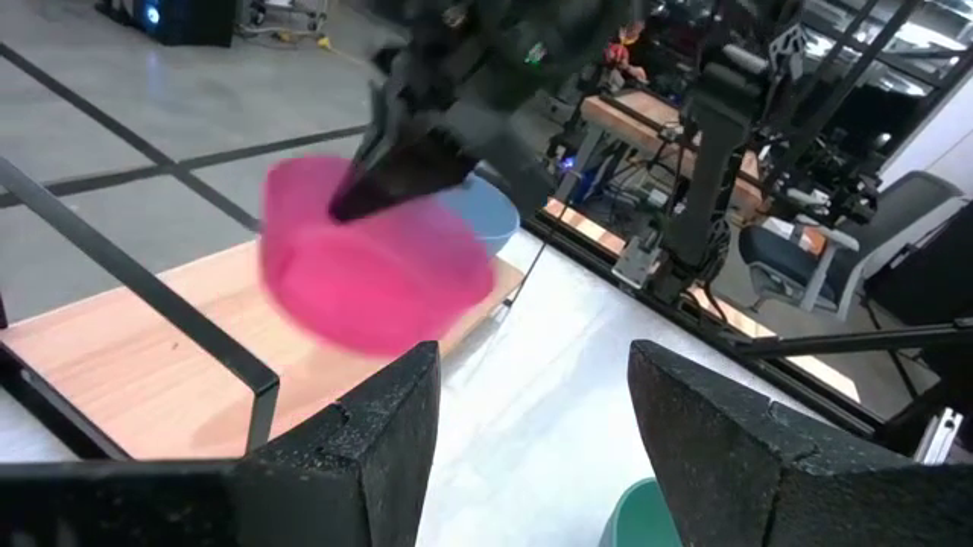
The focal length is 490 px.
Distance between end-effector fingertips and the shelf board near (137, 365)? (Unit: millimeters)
303 millimeters
